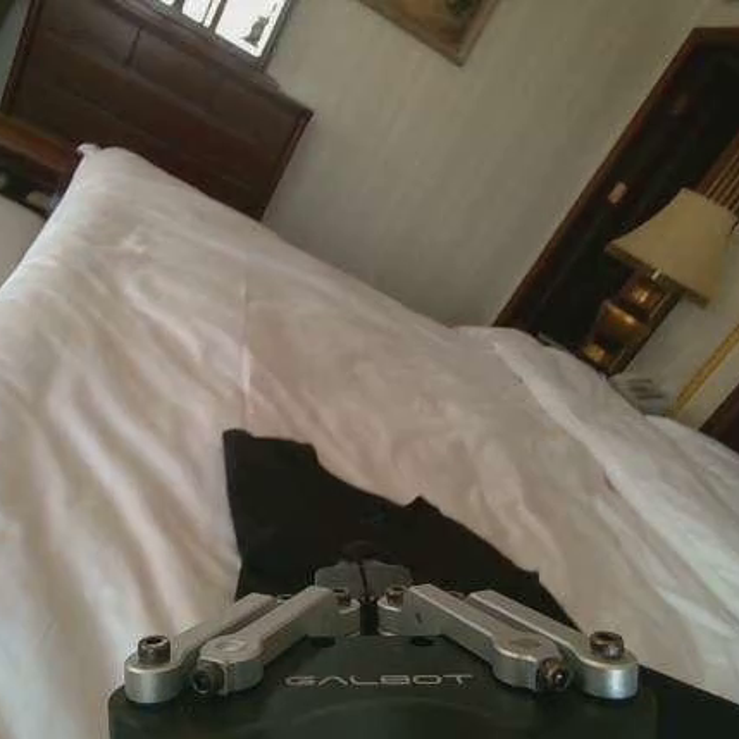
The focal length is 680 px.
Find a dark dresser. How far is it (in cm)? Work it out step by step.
Position in the image: (109, 73)
Opposite edges: (24, 34), (294, 148)
Size in the image = √((294 - 24)² + (148 - 34)²) = 293 px
Actual size ≈ 113.5 cm
Depth = focal length · actual size / size in the image = 680 · 113.5 / 293 = 263.4 cm
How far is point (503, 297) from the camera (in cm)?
395.9
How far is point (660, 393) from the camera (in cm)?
245.4
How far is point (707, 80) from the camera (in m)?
3.319
